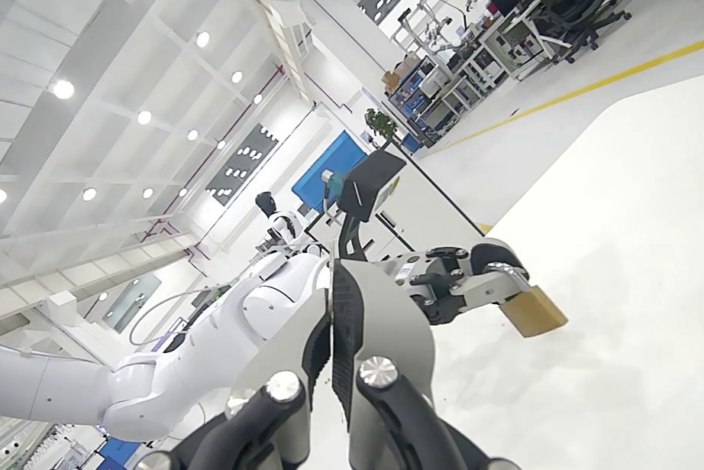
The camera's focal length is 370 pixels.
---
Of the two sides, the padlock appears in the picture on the right.
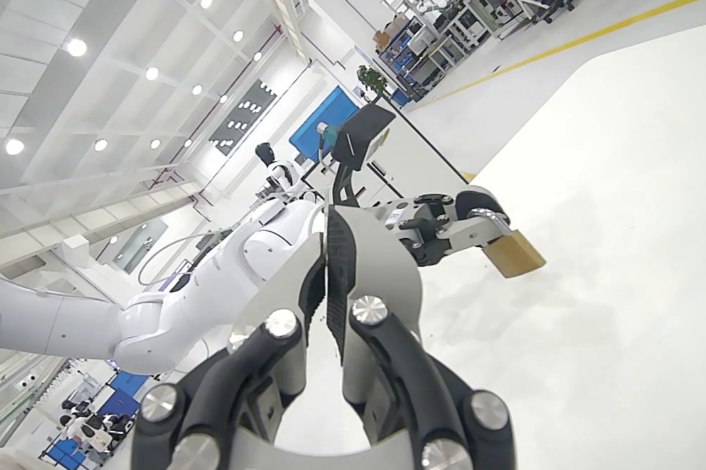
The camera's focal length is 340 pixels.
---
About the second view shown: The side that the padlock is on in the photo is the right.
